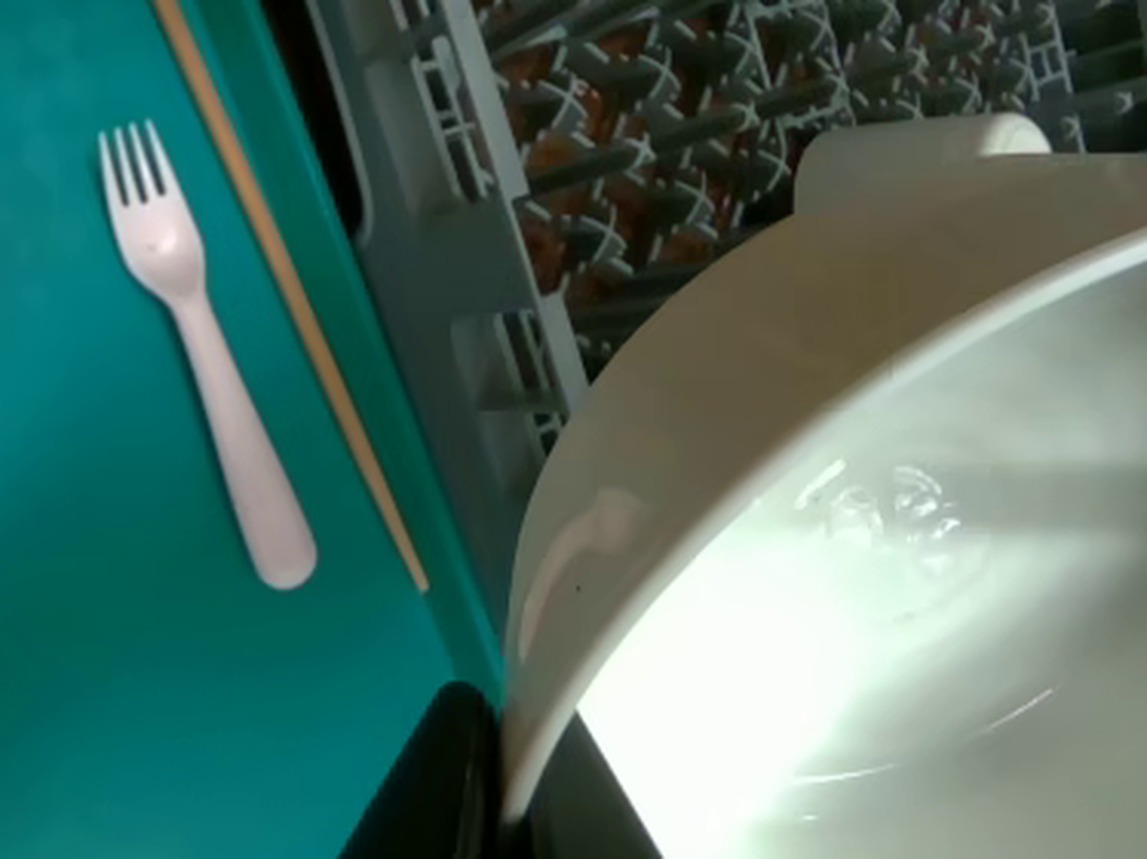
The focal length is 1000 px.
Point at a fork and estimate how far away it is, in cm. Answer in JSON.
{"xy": [154, 231], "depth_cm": 31.9}
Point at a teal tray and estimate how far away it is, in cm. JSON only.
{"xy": [4, 725], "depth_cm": 29.9}
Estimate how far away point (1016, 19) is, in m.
0.55
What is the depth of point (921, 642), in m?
0.14
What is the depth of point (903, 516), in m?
0.13
